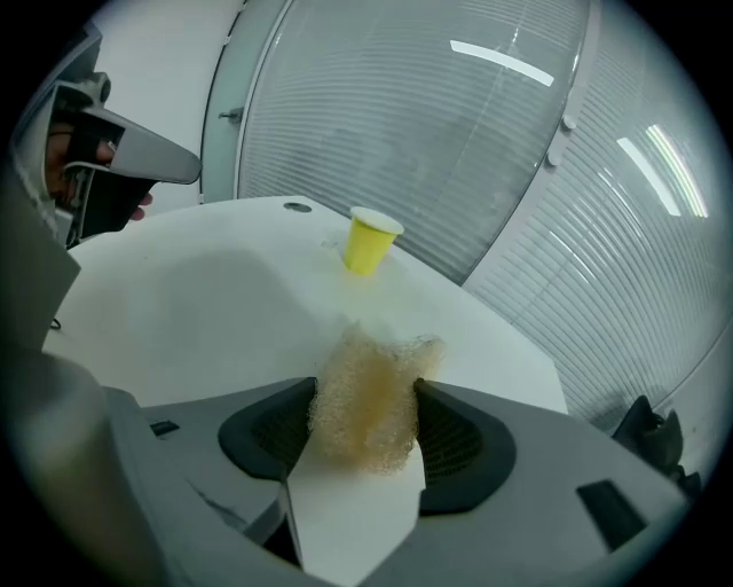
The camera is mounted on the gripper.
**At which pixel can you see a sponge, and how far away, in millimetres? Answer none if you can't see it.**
(367, 402), 83 mm

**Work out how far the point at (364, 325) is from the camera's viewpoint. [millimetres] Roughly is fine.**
approximately 181 mm

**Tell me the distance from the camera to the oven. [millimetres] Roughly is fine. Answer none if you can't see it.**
none

